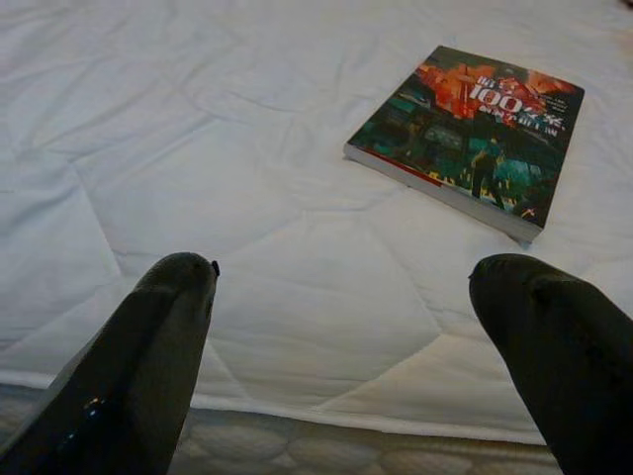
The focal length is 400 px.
**Question:** What distance separates the book seen at (x=475, y=129) from the camera? No need to be exact.
**Answer:** 0.31 metres

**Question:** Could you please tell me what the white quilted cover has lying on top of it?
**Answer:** A book with a colourful cover

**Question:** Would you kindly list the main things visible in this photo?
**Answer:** A book, a white quilted cover, and two dark gripper fingers

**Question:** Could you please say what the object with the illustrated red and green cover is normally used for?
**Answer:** Reading

**Question:** How much distance separates the camera from the point at (x=601, y=30)? No need to be exact.
**Answer:** 0.50 metres

**Question:** Find the depth of the point at (x=3, y=417). No need to be exact.
**Answer:** 0.26 metres

**Question:** Which sits further from the lens, the point at (x=21, y=71) or the point at (x=373, y=361)?
**Answer:** The point at (x=21, y=71)

